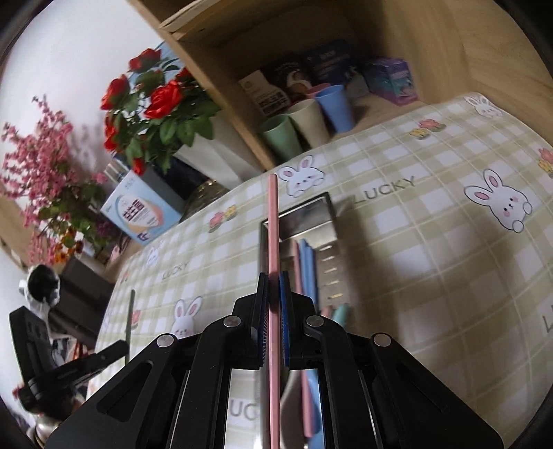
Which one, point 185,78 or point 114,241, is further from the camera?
point 114,241

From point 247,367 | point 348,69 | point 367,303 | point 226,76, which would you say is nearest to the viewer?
point 247,367

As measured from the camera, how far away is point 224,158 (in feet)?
1.396

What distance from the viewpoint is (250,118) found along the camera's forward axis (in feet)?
1.353

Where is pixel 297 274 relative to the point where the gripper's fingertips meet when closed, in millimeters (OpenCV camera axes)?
(26, 14, 109)

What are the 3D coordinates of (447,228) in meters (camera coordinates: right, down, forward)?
(0.182, -0.001, 0.168)

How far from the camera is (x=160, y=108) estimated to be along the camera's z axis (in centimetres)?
26.8

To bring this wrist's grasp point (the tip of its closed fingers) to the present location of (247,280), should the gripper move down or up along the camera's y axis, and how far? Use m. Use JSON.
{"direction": "down", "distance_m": 0.033}

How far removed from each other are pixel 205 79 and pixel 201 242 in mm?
315

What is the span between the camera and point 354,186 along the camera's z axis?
0.930 ft

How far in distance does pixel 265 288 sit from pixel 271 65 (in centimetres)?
55.7

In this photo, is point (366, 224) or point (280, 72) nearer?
point (366, 224)

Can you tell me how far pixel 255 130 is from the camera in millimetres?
404

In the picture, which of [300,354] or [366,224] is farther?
[366,224]

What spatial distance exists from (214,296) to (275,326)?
0.213 metres

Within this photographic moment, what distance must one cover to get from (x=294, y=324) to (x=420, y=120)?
42.0 centimetres

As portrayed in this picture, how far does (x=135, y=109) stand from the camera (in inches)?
10.13

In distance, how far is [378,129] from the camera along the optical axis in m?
0.339

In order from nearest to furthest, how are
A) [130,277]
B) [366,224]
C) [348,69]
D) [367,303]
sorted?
[367,303], [366,224], [348,69], [130,277]

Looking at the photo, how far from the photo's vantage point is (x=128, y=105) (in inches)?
10.12

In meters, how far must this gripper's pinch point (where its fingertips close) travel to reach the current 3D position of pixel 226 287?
0.184

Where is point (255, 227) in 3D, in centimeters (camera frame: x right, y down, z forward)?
(-2.7, -0.4, 34.8)

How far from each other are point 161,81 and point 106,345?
27.71 inches

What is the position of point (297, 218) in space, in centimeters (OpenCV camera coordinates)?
(3.1, -1.4, 26.7)

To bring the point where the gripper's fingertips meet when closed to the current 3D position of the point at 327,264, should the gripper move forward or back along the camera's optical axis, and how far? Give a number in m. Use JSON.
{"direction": "forward", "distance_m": 0.102}

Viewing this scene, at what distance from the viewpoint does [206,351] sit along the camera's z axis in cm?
6.1

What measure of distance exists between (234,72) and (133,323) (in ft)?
2.332
